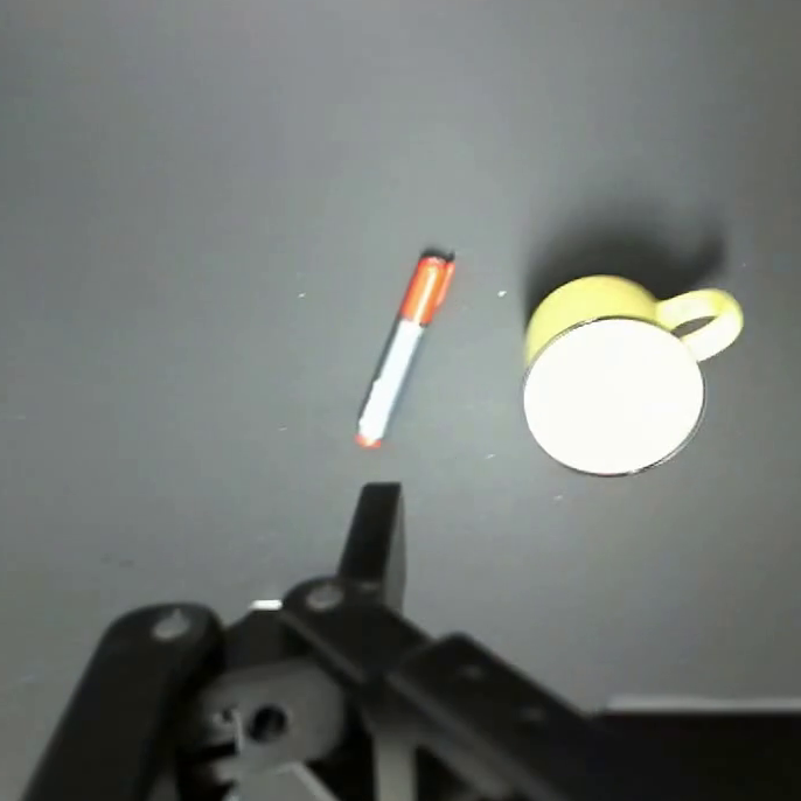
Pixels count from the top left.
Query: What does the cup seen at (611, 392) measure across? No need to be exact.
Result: approximately 9 cm
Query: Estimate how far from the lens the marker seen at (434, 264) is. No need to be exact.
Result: approximately 50 cm
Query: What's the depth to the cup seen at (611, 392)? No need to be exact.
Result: approximately 45 cm
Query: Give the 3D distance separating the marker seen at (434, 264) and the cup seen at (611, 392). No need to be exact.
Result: approximately 13 cm
